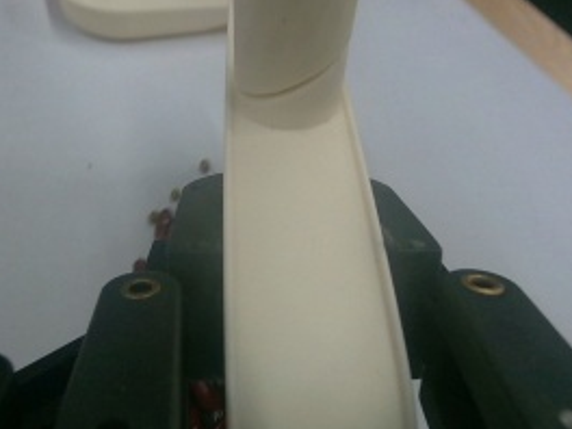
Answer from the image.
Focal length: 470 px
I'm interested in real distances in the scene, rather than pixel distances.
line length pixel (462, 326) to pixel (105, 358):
5 centimeters
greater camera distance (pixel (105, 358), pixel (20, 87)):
pixel (20, 87)
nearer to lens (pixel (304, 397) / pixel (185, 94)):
pixel (304, 397)
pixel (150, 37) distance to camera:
26 centimeters
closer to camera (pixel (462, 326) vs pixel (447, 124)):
pixel (462, 326)
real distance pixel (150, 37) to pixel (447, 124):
17 centimeters
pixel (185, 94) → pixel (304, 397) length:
20 centimeters
